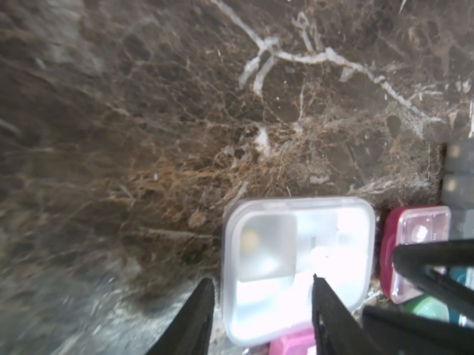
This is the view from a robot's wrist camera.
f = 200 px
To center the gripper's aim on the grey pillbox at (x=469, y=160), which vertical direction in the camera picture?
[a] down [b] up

[b] up

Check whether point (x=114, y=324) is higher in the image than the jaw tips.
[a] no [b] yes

[a] no

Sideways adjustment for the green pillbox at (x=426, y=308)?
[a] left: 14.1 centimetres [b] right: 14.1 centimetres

[b] right: 14.1 centimetres

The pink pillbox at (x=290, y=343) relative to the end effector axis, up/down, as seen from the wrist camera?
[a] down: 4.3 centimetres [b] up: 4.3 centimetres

[a] down: 4.3 centimetres

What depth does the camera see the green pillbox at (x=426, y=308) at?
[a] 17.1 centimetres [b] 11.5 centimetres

[a] 17.1 centimetres

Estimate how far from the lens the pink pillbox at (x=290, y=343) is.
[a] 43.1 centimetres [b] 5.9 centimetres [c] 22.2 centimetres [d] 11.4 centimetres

[d] 11.4 centimetres

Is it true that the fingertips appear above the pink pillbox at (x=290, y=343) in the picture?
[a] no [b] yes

[b] yes

